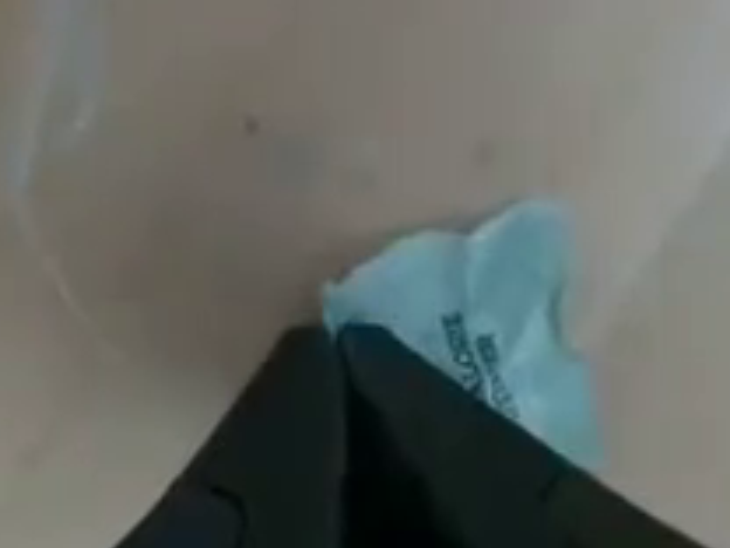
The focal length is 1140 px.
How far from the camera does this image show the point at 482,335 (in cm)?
12.1

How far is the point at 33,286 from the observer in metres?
0.11

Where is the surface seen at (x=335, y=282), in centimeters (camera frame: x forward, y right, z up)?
(11.5, -0.3, -0.1)

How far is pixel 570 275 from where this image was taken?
0.12 metres

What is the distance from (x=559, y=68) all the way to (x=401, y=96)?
16 mm

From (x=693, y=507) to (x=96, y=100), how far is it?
0.289 feet

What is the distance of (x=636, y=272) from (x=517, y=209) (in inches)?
0.68

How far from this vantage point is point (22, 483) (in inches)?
4.50

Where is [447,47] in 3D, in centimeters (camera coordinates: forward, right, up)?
(10.8, 0.8, 2.2)

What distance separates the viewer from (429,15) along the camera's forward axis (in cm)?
10.6

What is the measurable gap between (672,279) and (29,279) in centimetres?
6.9

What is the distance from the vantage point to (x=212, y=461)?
0.08m

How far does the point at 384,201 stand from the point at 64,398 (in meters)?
0.04

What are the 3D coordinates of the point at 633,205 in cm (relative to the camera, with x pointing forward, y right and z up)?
(12.3, 2.7, 0.7)

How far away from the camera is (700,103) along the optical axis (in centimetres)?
12.0

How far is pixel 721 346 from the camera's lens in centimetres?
13.5

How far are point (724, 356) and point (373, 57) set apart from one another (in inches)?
2.24

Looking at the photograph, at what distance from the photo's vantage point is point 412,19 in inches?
4.17
